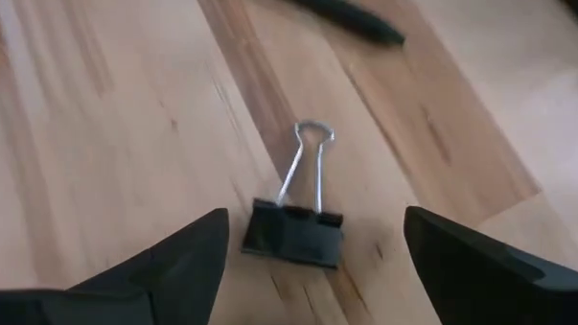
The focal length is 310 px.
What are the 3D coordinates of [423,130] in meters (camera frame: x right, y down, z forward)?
(0.053, -0.013, 0.123)

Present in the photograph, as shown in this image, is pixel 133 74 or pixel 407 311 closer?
pixel 407 311

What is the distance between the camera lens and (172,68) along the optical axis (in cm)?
13.4

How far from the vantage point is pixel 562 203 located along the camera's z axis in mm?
113

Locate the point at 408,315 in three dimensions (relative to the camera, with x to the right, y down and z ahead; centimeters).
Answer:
(4.2, 5.4, 10.7)

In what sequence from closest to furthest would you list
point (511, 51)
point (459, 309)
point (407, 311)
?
point (459, 309)
point (407, 311)
point (511, 51)

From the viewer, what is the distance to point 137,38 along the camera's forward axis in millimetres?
139

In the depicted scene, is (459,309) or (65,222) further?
(65,222)

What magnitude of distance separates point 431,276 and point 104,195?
4.76 inches

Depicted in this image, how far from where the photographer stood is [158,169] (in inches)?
4.88

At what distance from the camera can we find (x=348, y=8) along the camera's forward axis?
130 millimetres

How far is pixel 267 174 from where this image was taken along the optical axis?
0.398 feet

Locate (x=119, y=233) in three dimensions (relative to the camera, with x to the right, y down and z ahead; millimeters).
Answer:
(-65, 27, 119)

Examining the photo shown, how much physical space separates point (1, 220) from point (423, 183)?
0.17 m

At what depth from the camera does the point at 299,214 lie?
0.369 ft

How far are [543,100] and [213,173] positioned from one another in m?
0.14

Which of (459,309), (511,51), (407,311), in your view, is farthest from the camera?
(511,51)

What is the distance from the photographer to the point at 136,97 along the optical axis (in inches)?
5.19

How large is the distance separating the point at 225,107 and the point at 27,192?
8.6cm

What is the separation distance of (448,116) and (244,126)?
0.268ft

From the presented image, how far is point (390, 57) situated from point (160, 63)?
0.324 ft

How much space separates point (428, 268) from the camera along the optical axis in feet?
0.29

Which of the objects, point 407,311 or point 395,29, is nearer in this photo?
point 407,311
